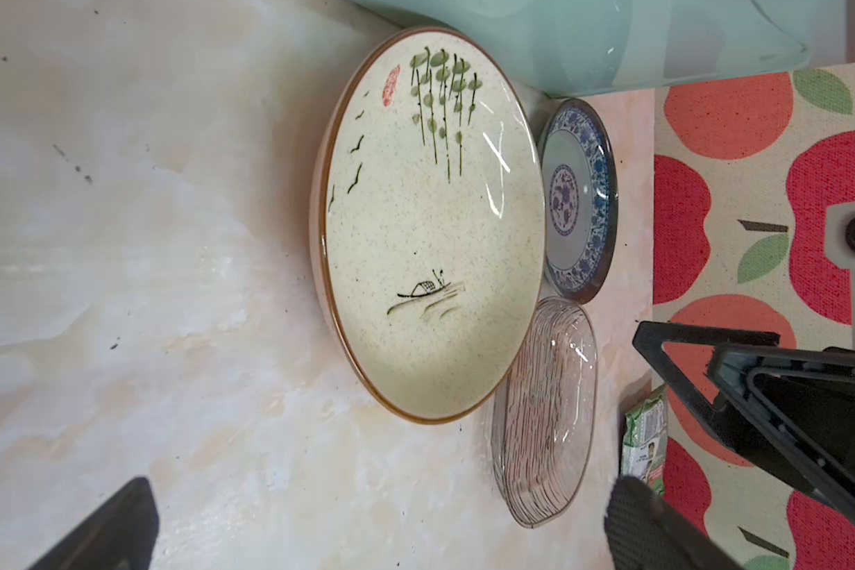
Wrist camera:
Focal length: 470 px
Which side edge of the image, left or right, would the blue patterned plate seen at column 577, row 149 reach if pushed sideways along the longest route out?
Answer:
left
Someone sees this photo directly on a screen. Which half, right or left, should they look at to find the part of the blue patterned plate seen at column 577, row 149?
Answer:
right
